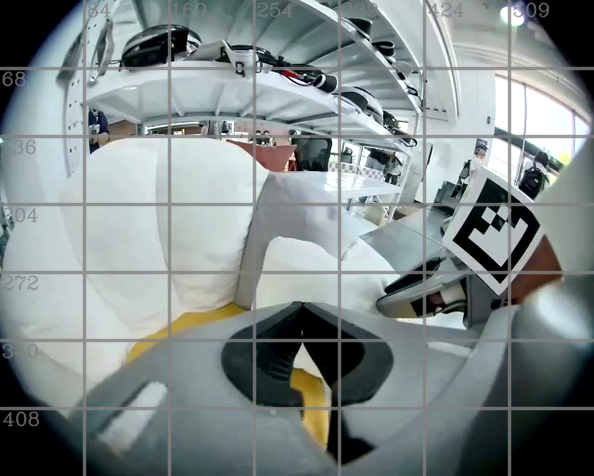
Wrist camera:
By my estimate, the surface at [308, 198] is 0.29 m from the camera.
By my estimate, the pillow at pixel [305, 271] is 0.19 m from the camera.
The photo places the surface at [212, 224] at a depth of 0.23 m.
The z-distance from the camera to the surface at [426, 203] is 2.68 m.
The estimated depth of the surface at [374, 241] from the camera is 0.96 m.
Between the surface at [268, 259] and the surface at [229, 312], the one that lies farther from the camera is the surface at [229, 312].
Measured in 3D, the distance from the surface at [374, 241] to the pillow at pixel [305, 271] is 0.95 m.
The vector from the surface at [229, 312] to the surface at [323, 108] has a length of 0.83 m.
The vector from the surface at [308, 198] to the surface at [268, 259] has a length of 0.16 m.
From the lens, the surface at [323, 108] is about 0.50 m away.
